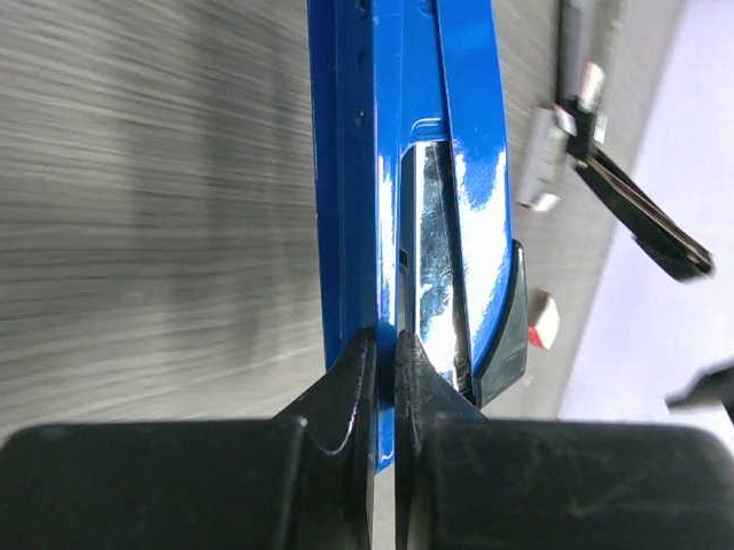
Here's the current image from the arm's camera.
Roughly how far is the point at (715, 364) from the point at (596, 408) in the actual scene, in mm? 190
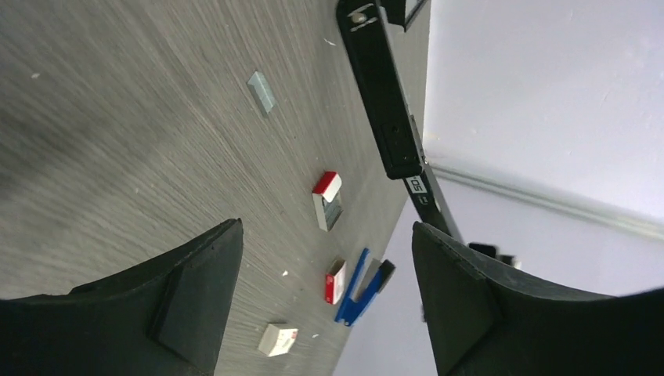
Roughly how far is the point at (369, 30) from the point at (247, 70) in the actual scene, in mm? 96
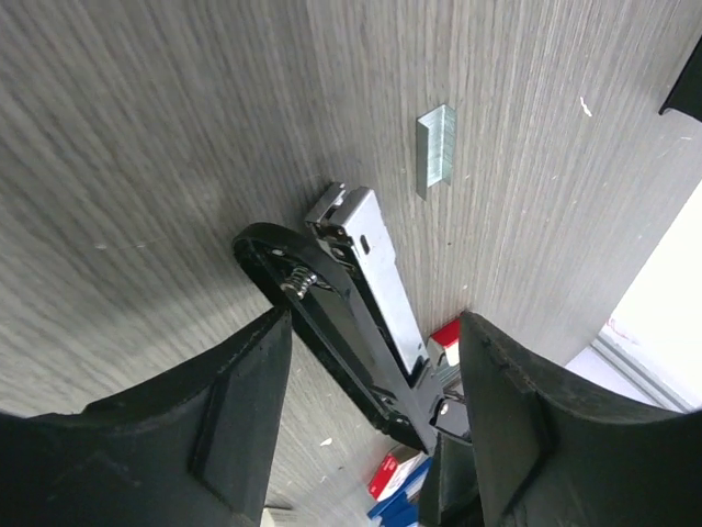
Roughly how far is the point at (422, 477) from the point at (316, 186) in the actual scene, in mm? 520
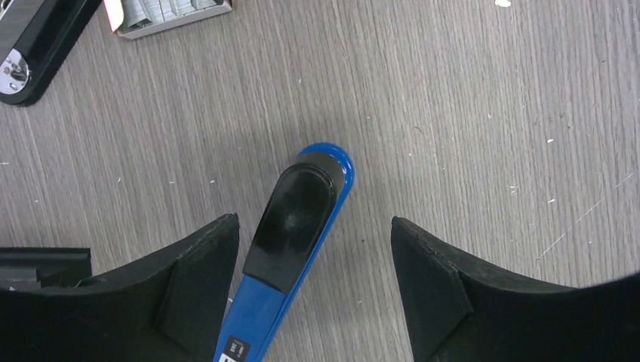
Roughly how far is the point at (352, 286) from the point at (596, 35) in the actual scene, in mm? 196
